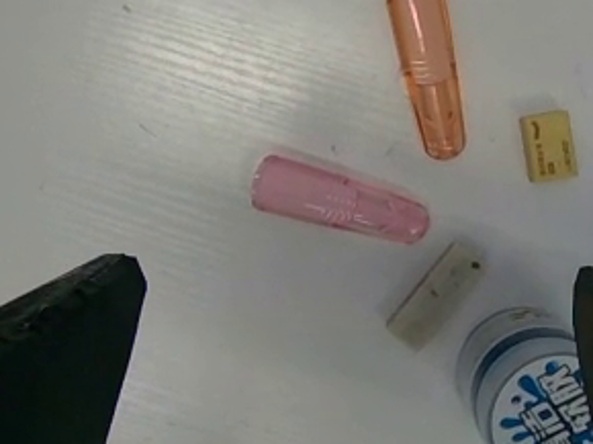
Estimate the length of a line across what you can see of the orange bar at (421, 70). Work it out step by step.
Actual span: about 2.4 cm
Opposite edges: (403, 74), (454, 64)
Span in the image = sqrt((454 - 403)^2 + (74 - 64)^2) = 52 px
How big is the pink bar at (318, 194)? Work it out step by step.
Actual span: about 8.5 cm
Opposite edges: (253, 179), (428, 222)
Span in the image = sqrt((428 - 253)^2 + (222 - 179)^2) = 180 px
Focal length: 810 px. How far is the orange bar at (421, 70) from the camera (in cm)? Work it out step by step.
Depth = focal length * actual span / span in the image = 810 * 2.4 / 52 = 37.4 cm
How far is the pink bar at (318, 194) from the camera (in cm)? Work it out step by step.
Depth = focal length * actual span / span in the image = 810 * 8.5 / 180 = 38.2 cm
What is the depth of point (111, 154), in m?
0.380
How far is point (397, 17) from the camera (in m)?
0.374
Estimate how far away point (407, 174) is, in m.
0.391
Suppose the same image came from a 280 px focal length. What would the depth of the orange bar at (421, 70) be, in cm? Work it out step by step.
Depth = focal length * actual span / span in the image = 280 * 2.4 / 52 = 12.9 cm
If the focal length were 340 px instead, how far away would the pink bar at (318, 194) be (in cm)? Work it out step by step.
Depth = focal length * actual span / span in the image = 340 * 8.5 / 180 = 16.1 cm
